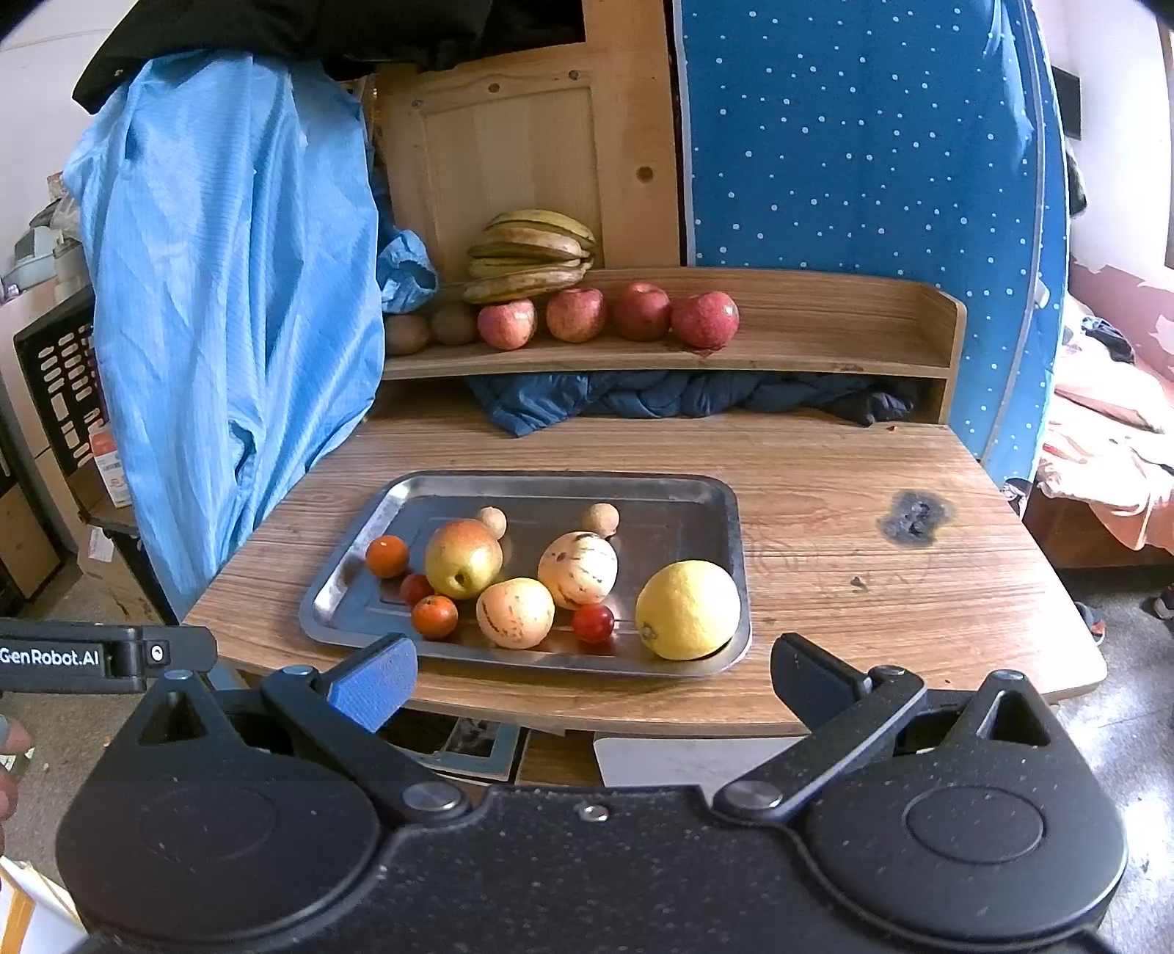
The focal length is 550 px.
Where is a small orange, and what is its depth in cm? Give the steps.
Pixel: (435, 617)
Edges: (419, 601), (450, 633)
Size in pixels = sqrt((450 - 419)^2 + (633 - 601)^2) = 45 px
True size: about 2.8 cm
Distance from the camera = focal length * true size / size in pixels = 550 * 2.8 / 45 = 34.2 cm
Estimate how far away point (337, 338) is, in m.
0.52
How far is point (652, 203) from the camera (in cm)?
54.9
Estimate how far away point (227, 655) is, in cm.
32.7
